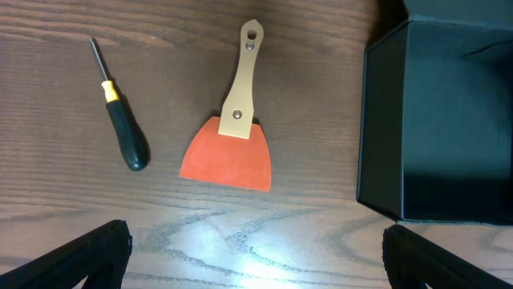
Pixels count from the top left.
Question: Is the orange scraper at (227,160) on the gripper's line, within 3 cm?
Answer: no

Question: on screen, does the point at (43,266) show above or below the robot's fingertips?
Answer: below

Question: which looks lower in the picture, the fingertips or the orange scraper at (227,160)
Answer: the fingertips

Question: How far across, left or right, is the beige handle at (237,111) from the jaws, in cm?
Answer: left 2.2

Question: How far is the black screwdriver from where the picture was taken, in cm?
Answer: 26.5

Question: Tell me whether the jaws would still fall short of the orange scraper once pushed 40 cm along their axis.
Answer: no

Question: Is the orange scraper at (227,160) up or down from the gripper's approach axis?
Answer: down

